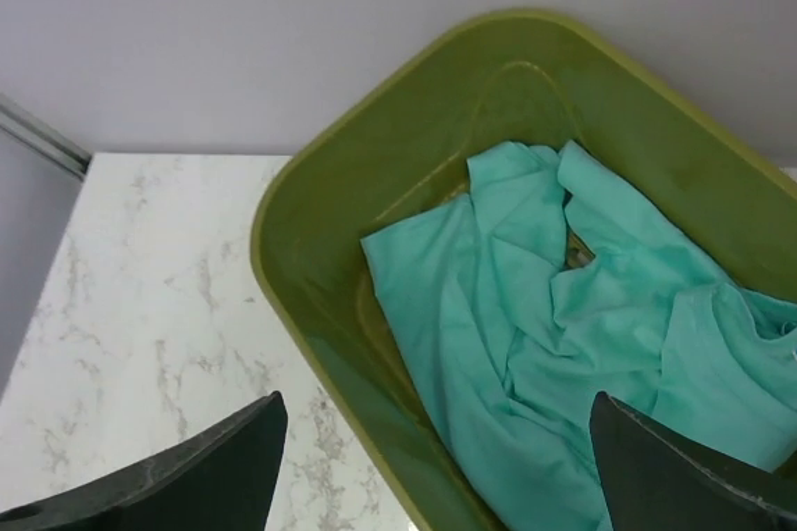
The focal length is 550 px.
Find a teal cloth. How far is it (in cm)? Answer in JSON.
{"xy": [511, 339], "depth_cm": 44.1}
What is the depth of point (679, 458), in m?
0.10
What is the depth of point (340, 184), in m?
0.41
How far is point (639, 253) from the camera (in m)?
0.43
